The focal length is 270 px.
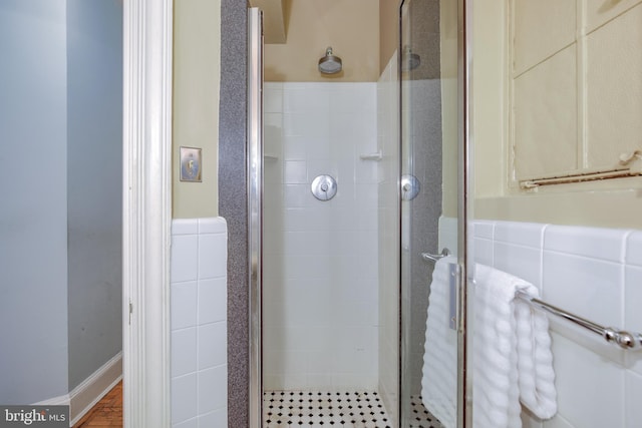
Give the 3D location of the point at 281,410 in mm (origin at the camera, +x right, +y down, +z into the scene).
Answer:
(-230, 1140, 1590)

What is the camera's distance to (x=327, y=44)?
1886mm

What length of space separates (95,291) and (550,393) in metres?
2.18

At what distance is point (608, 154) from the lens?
1.89 ft

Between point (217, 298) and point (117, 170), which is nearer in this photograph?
point (217, 298)

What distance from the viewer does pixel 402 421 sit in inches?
46.8

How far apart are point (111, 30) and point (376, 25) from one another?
1.76 metres

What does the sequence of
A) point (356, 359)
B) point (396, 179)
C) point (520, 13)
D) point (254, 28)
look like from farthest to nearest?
point (356, 359)
point (396, 179)
point (254, 28)
point (520, 13)

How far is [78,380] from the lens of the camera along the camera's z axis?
154 cm

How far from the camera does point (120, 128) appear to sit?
190 centimetres

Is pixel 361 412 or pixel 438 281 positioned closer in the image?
pixel 438 281

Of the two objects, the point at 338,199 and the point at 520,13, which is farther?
the point at 338,199

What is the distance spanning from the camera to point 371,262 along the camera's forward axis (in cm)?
179

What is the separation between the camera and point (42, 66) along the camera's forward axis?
1.44 m

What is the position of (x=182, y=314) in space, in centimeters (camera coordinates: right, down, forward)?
(-43, 31, 85)

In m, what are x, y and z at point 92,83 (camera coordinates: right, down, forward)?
(-1.38, -0.79, 1.65)

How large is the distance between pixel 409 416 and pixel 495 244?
818 millimetres

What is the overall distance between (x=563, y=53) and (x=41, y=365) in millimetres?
2505

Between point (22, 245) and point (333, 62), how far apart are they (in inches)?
76.7

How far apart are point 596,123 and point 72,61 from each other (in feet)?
7.45

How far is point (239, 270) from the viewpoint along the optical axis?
975 millimetres

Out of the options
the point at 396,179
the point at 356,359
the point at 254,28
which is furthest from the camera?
the point at 356,359

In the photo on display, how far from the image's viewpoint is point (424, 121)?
1.03 metres
